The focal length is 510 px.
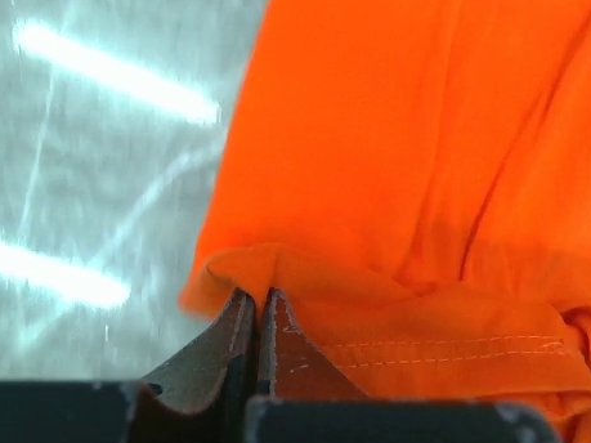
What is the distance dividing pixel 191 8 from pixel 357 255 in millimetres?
125

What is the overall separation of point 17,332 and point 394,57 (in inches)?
7.86

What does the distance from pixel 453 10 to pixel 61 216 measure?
0.19m

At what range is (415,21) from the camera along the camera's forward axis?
0.22m

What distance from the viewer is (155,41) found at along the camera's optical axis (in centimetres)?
21.0

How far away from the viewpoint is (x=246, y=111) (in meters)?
0.21

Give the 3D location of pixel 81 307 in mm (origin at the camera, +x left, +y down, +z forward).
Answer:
(92, 37, 212)

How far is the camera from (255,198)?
21.0cm

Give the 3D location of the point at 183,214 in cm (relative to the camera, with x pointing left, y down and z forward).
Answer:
(4.8, -0.3, 21.7)

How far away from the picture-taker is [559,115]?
238 mm

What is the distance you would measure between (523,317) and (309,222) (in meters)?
0.11

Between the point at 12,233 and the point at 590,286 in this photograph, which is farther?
the point at 590,286

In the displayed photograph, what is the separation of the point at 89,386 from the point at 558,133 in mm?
252

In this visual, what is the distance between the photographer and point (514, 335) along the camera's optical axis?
23.0cm

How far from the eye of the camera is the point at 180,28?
21.2 cm

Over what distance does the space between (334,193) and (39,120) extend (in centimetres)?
12.5

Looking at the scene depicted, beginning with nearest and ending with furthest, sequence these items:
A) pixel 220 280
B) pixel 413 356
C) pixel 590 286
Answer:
pixel 220 280 → pixel 413 356 → pixel 590 286

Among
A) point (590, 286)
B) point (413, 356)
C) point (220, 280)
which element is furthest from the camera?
point (590, 286)

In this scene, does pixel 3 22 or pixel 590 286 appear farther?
pixel 590 286

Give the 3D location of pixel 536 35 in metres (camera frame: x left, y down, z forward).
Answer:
(-0.112, -0.087, 0.239)

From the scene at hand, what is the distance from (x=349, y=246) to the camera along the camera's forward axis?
214 millimetres

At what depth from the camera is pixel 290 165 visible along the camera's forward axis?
0.21 metres

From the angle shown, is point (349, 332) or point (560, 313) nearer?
point (349, 332)
